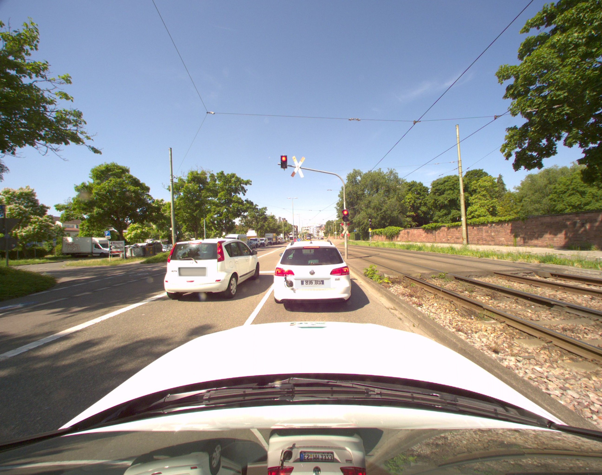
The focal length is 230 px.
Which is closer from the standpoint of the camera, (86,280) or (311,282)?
(311,282)

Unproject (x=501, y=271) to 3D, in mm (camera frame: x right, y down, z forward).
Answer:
(6937, 1215, 7972)

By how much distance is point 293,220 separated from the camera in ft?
161

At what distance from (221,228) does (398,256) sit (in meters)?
29.2

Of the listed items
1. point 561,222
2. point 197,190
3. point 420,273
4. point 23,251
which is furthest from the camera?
point 23,251

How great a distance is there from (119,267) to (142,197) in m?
8.93

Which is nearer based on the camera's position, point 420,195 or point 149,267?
point 149,267

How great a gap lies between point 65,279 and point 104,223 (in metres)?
14.0

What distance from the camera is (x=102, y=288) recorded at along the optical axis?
26.6 feet

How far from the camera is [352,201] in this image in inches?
2298

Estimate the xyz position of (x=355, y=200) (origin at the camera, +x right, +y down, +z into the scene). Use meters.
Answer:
(12.54, -8.83, 55.87)

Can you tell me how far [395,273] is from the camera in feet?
25.5

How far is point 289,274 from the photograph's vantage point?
15.8 feet

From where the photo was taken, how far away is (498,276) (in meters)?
7.54

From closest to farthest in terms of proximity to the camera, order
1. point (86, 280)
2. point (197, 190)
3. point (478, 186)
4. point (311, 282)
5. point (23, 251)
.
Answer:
point (311, 282)
point (86, 280)
point (197, 190)
point (23, 251)
point (478, 186)

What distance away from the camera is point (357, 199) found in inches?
2275

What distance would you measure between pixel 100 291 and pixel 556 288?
13388mm

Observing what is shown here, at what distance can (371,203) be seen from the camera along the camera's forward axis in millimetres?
49789

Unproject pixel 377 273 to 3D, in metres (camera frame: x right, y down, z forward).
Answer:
(2.62, 1.32, 8.11)

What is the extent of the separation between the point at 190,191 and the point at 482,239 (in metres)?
27.6

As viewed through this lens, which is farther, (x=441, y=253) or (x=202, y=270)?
(x=441, y=253)

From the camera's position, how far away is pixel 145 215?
87.2 ft

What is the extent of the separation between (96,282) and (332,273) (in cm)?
1103
